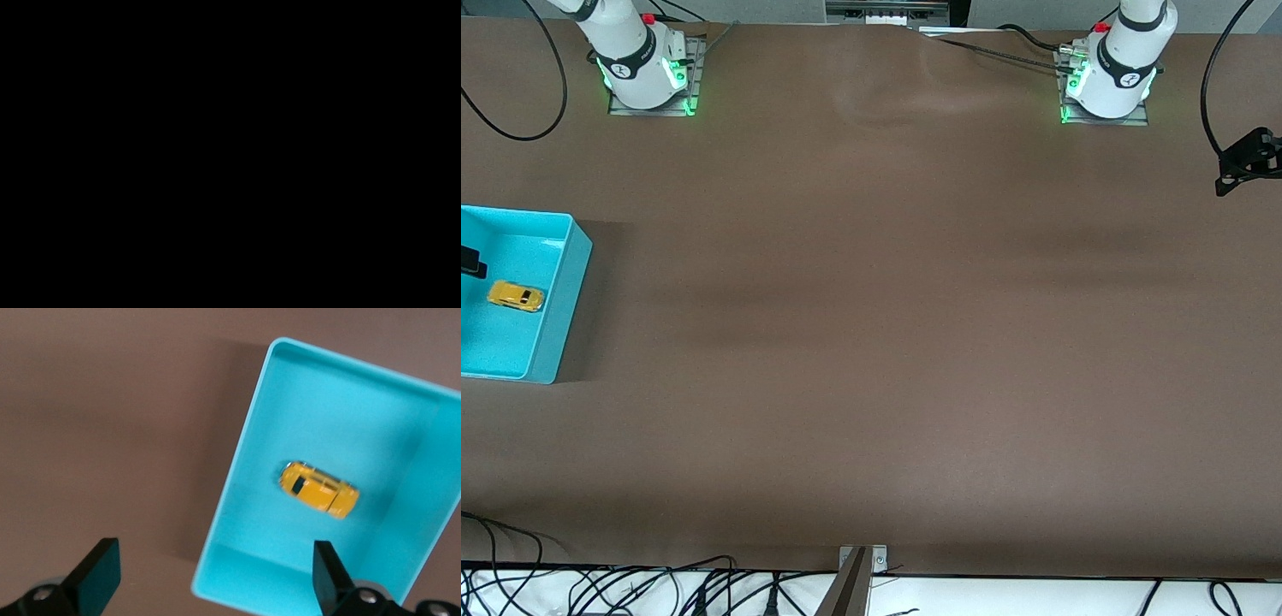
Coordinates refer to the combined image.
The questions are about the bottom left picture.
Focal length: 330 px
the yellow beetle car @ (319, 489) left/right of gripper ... Right
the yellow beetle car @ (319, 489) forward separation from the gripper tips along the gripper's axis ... 26.2 cm
